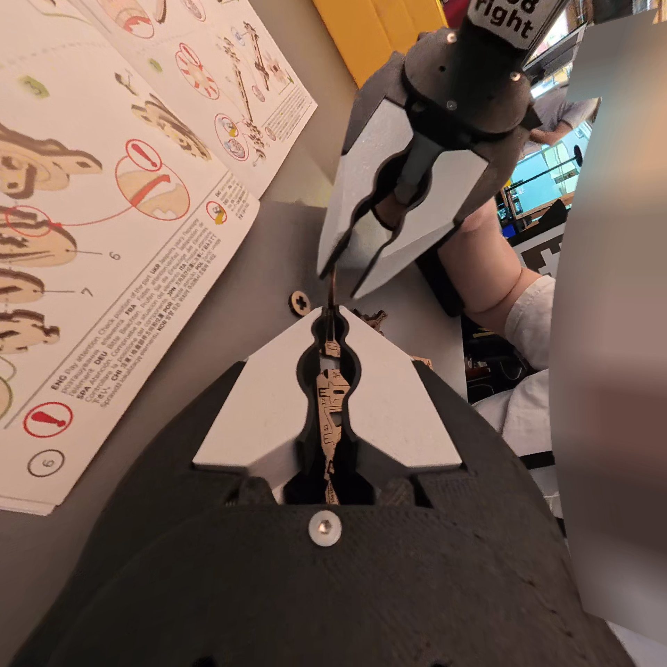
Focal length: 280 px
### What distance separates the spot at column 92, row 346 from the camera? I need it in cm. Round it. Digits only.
8

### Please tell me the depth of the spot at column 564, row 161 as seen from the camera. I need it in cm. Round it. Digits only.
491

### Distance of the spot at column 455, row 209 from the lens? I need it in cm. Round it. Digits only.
14

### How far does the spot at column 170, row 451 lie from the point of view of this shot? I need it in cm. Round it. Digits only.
7

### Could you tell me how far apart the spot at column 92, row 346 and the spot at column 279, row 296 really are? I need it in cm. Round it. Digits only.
9

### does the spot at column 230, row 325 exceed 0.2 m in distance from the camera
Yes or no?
No

